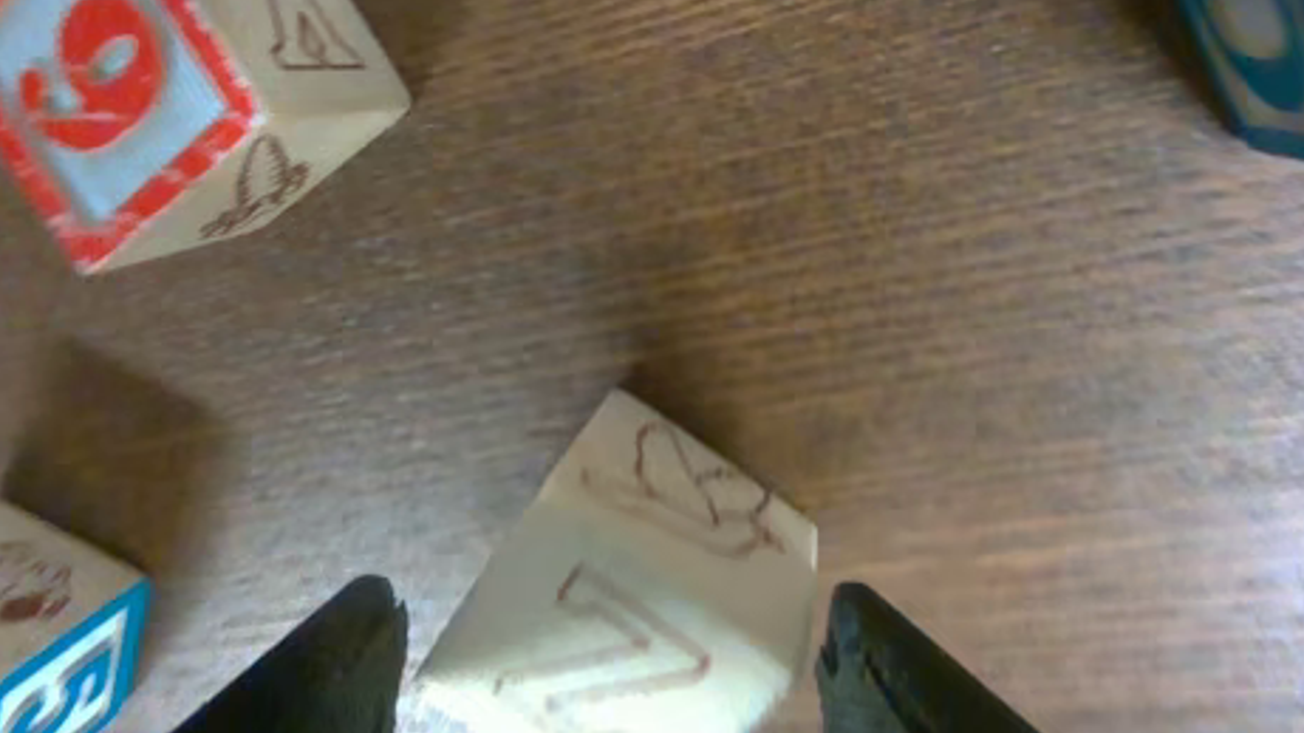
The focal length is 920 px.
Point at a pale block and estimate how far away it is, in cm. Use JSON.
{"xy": [618, 660], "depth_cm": 9.0}
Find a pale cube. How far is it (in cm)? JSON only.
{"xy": [156, 49], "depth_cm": 8.7}
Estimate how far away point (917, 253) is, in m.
0.104
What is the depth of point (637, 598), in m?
0.088
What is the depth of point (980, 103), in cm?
9.9
